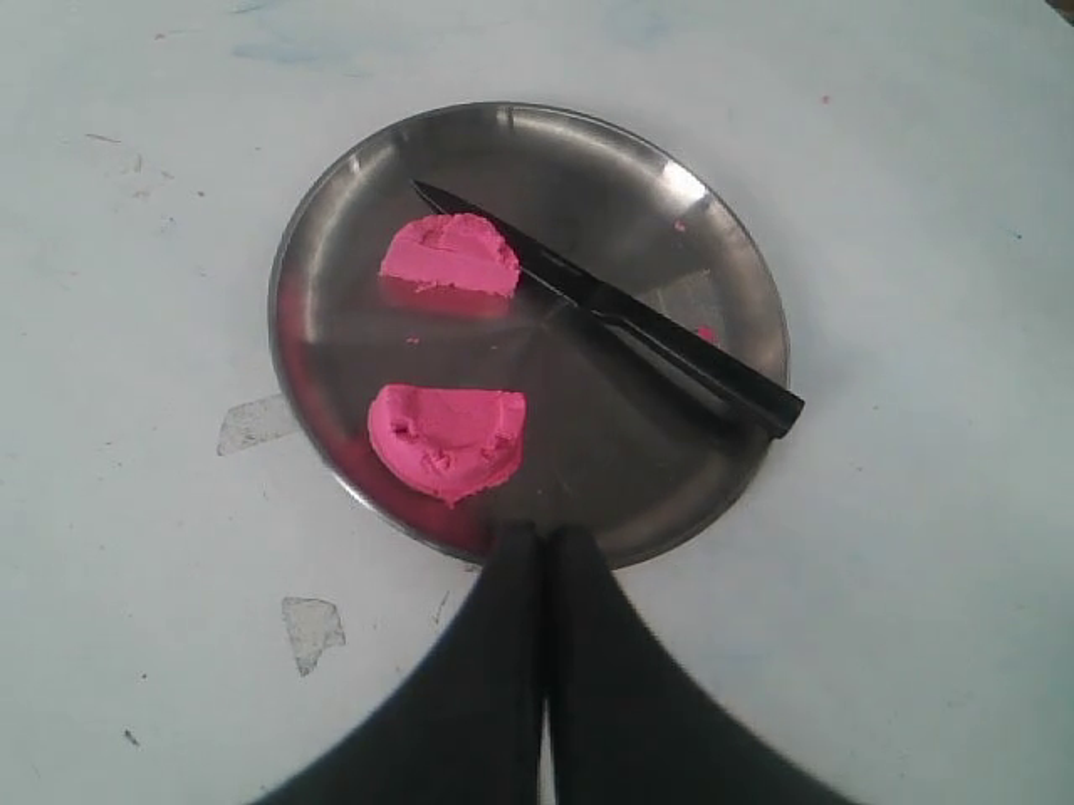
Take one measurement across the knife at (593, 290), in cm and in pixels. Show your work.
Actual size ~ 22.3 cm
Opposite edges: (434, 186), (793, 422)
Size in pixels = sqrt((793 - 434)**2 + (422 - 186)**2) = 430 px
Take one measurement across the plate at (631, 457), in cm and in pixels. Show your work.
Actual size ~ 26.4 cm
Opposite edges: (270, 324), (788, 342)
Size in pixels = sqrt((788 - 270)**2 + (342 - 324)**2) = 518 px
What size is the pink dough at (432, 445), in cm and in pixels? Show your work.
Actual size ~ 6.6 cm
Opposite edges: (371, 441), (520, 451)
Size in pixels = sqrt((520 - 371)**2 + (451 - 441)**2) = 149 px
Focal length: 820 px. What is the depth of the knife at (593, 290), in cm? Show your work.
Distance from the camera = focal length * actual size / size in pixels = 820 * 22.3 / 430 = 42.5 cm
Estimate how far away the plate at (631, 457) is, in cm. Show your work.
Distance from the camera = focal length * actual size / size in pixels = 820 * 26.4 / 518 = 41.8 cm
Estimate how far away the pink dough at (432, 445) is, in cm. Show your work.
Distance from the camera = focal length * actual size / size in pixels = 820 * 6.6 / 149 = 36.3 cm
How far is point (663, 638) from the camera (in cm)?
36.8
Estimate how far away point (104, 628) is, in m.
0.324
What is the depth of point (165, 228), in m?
0.405
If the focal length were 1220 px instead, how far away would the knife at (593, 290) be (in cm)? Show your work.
Distance from the camera = focal length * actual size / size in pixels = 1220 * 22.3 / 430 = 63.3 cm
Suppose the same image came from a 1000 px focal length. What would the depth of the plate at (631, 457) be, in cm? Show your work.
Distance from the camera = focal length * actual size / size in pixels = 1000 * 26.4 / 518 = 51.0 cm
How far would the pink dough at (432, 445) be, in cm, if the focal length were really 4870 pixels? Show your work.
Distance from the camera = focal length * actual size / size in pixels = 4870 * 6.6 / 149 = 215.7 cm
